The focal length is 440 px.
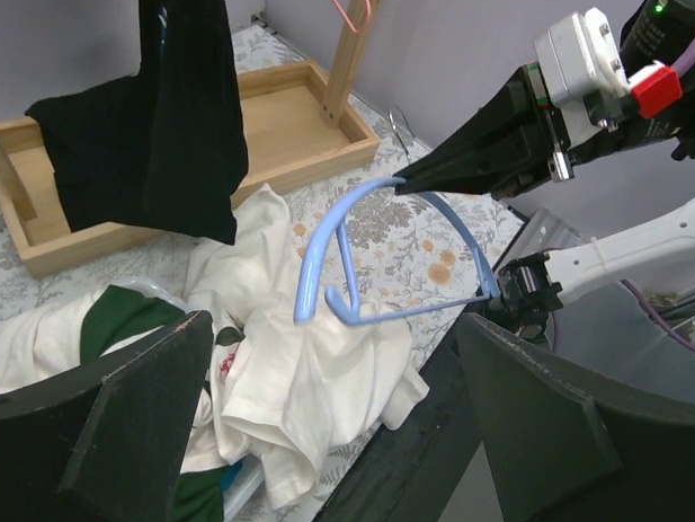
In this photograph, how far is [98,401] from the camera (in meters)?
0.078

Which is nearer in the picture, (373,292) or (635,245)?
(635,245)

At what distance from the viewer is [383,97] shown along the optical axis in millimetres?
938

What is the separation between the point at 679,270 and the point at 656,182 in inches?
7.05

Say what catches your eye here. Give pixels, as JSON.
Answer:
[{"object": "blue hanger", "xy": [304, 268]}]

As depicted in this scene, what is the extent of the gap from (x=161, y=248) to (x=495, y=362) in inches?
23.82

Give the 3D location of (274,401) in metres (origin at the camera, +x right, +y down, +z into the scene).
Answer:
(-0.067, 0.129, 0.402)

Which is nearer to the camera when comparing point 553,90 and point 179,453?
point 179,453

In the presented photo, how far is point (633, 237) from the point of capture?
54.3cm

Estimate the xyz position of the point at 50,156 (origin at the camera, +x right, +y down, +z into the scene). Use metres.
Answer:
(-0.445, -0.157, 0.647)

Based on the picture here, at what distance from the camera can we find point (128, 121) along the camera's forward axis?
2.247 ft

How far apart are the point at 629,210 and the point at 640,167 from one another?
0.282ft

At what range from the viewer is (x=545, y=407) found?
8.7 centimetres

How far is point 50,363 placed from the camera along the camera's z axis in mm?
388

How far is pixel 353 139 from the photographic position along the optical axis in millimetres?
825

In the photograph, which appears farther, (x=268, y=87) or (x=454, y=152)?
(x=268, y=87)

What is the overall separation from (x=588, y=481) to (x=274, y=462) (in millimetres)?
376

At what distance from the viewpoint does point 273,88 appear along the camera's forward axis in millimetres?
844
